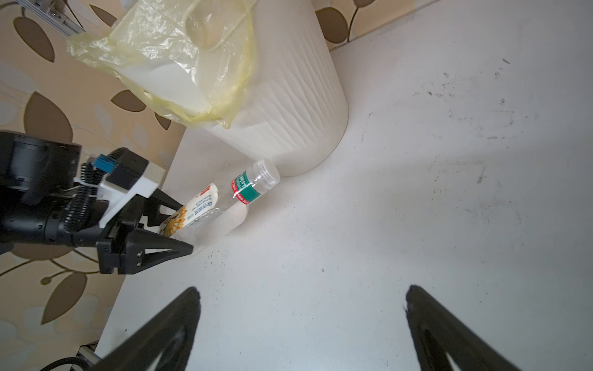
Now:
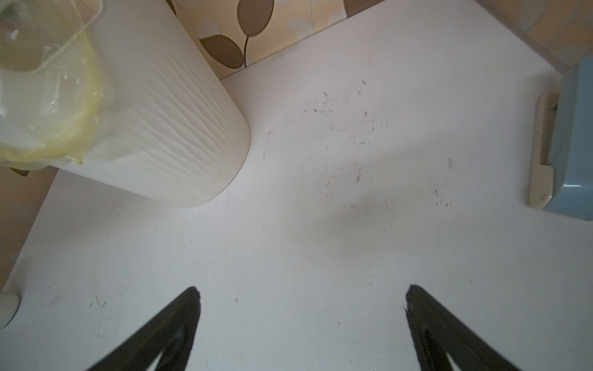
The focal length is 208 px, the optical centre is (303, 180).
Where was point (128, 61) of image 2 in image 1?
[273, 37]
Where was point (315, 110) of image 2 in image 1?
[430, 93]
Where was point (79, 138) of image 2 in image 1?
[231, 106]
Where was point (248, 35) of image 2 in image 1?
[358, 6]
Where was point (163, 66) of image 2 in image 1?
[296, 42]
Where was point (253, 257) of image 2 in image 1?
[342, 236]
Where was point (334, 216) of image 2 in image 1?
[441, 216]
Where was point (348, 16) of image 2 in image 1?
out of view
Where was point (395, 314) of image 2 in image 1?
[512, 344]
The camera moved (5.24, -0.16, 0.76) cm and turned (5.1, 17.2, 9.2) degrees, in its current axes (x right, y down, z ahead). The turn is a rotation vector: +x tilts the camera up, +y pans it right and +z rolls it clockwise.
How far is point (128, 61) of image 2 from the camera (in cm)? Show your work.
Match in image 1: (273, 37)
Lens distortion: small, but non-square pixels can throw off triangulation
Depth by eye ≈ 20.0 cm
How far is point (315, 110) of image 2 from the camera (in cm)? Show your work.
Match in image 1: (430, 93)
Lens distortion: small
Without the rotation = (430, 93) rotated by (-5.1, -17.2, -9.2) degrees = (342, 110)
Disparity in x = 342 − 315 = 27 px
Pixels from centre = 342 − 303 = 39 px
Depth = (focal length × move right − pixels from centre × move ahead) ÷ disparity = (208 × 5.24 − 39 × 0.76) ÷ 27 = (1089.92 − 29.64) ÷ 27 = 1060.28 ÷ 27 = 39.3 cm
